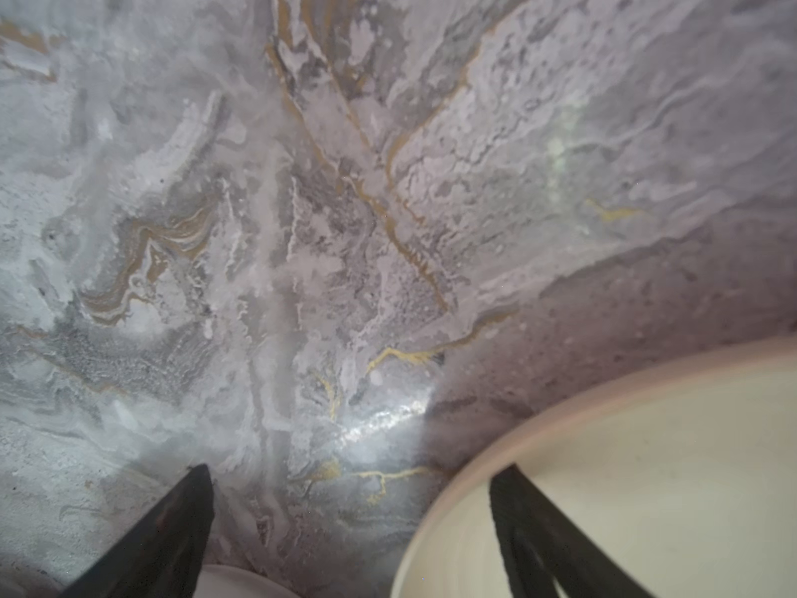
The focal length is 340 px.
The round plain beige plate at column 684, row 522 is the target. How far do I shift sideways and vertically to align? Approximately 9.2 centimetres right and 0.6 centimetres down.
Depth reading at the round plain beige plate at column 684, row 522? Maybe 9.1 centimetres.
